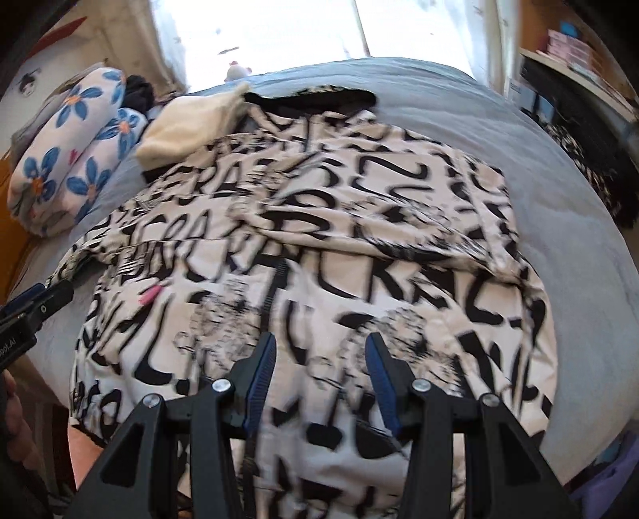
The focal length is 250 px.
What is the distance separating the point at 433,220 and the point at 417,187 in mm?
74

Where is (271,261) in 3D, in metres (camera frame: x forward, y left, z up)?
(0.262, 0.053, 0.015)

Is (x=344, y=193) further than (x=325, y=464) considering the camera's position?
Yes

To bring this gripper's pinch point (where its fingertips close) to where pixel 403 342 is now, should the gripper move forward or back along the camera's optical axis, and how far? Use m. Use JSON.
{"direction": "forward", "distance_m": 0.046}

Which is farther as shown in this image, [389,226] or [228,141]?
[228,141]

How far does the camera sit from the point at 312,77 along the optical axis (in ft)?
2.20

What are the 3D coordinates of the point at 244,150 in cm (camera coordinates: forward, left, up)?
(40.4, 14.4, 23.6)

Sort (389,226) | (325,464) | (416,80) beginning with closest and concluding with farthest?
(325,464), (389,226), (416,80)

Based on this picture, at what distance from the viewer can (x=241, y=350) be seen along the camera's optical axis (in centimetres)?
18.2

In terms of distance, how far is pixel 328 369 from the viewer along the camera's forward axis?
165 mm

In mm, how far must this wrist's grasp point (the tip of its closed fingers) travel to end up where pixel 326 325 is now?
60

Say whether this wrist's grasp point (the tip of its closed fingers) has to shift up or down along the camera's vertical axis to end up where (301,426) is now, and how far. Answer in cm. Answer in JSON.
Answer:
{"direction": "down", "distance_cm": 6.4}

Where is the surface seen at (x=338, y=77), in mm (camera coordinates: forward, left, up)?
(631, -60, 674)

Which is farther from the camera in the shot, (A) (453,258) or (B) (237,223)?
(B) (237,223)

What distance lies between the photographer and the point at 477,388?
0.472ft

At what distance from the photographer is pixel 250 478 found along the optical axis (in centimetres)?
12.3

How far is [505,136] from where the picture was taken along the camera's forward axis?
37.2cm

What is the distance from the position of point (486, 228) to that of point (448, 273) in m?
0.09

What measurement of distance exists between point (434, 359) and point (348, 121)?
440 millimetres

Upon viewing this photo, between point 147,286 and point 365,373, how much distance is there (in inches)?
10.64

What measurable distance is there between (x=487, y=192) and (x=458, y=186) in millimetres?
46

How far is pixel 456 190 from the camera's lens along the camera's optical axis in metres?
0.28

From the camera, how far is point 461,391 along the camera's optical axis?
146mm

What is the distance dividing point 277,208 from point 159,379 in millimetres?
229

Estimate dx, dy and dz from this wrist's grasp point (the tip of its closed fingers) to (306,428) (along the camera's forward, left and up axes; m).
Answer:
(0.010, 0.011, -0.065)

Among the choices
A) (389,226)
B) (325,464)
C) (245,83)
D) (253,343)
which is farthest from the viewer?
(245,83)

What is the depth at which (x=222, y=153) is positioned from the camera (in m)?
0.41
